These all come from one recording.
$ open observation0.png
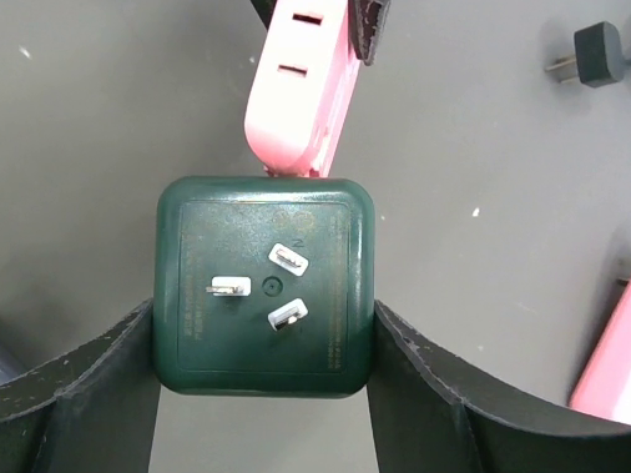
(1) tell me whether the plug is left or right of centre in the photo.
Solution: right
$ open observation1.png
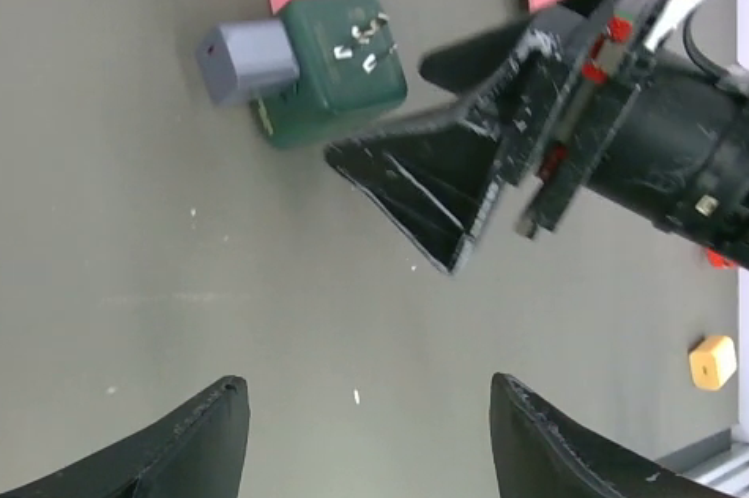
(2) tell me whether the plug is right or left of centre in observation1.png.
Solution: left
